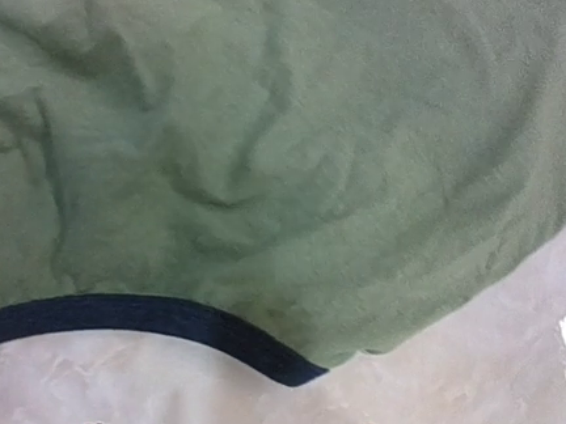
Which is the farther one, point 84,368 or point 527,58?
point 527,58

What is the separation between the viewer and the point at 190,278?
0.189 m

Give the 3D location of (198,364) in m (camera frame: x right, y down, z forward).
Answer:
(-0.037, 0.069, 0.189)

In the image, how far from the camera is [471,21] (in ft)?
0.718

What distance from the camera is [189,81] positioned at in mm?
200

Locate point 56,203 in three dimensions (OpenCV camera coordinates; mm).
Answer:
(-105, -4, 188)

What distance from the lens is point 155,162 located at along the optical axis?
0.194 m

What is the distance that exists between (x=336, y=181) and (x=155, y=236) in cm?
8.4

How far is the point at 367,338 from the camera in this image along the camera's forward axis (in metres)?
0.195

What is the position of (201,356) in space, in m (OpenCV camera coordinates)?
(-0.036, 0.065, 0.190)

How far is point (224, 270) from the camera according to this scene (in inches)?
7.55

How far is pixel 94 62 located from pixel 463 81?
0.606 ft

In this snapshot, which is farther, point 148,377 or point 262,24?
point 262,24

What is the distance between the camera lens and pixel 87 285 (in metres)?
0.186

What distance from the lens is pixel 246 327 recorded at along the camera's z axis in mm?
182

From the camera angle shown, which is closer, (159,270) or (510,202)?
(159,270)

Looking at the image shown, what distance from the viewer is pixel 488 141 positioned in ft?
0.695

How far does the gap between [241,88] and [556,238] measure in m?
0.183

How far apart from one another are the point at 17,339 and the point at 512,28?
31.3cm

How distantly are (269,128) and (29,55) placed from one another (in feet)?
0.428

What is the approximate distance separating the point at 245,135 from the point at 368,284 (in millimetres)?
87
